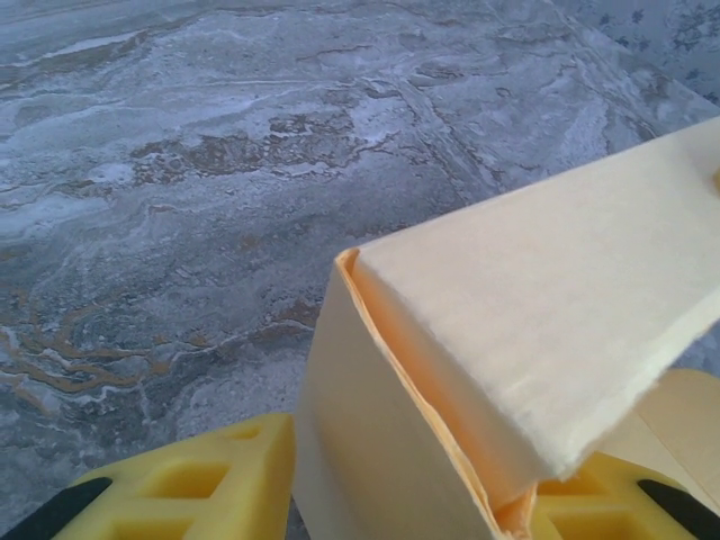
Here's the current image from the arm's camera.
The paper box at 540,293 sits 6.8 cm from the camera.
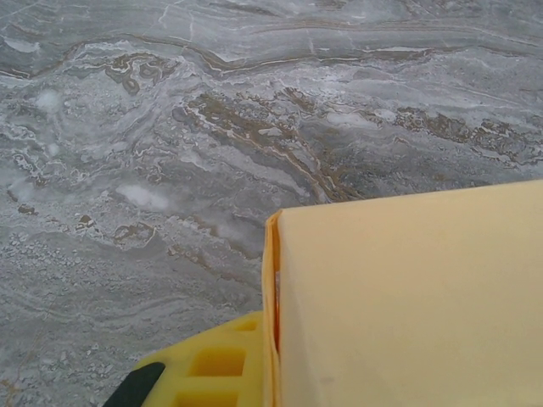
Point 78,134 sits 22.1 cm from the camera.
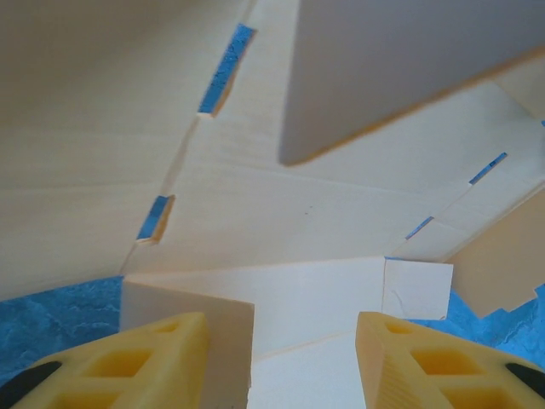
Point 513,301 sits 20.6 cm from the camera.
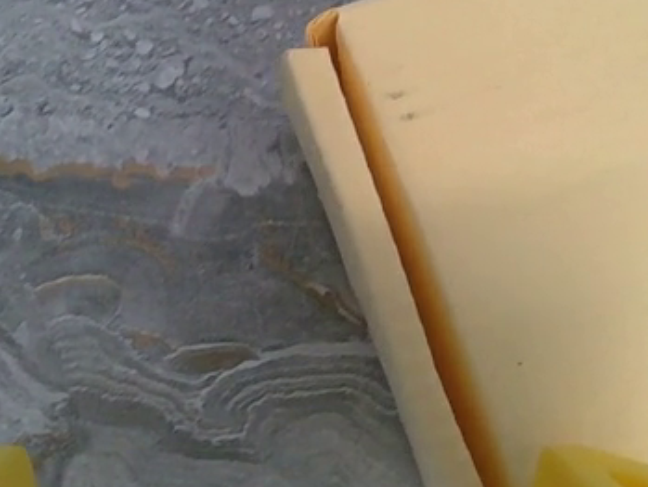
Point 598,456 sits 8.7 cm from the camera.
